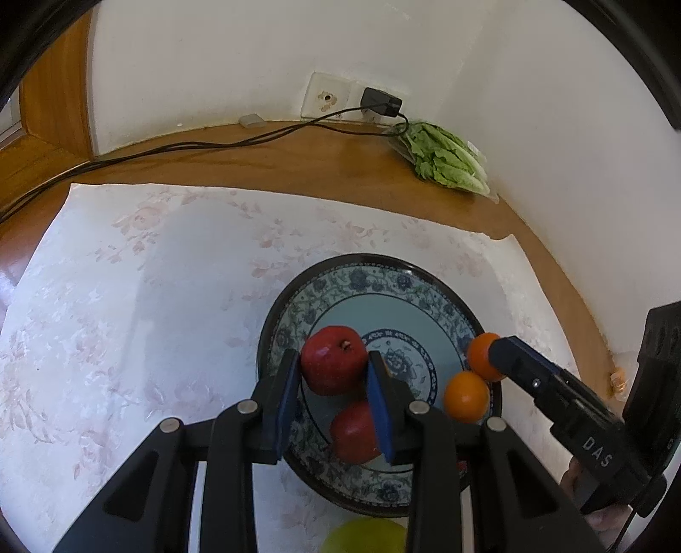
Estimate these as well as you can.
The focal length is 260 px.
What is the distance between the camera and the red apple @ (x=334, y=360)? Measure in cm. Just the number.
10.7
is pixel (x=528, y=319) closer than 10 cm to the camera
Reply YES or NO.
NO
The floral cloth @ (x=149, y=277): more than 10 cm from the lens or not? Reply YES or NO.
YES
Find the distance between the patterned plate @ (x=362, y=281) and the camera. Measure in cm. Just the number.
19.0
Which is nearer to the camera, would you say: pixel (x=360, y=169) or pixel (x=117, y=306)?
pixel (x=117, y=306)
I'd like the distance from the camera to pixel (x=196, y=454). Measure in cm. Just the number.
6.4
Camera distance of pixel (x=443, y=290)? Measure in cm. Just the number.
20.2
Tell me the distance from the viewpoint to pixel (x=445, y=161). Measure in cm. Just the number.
37.3
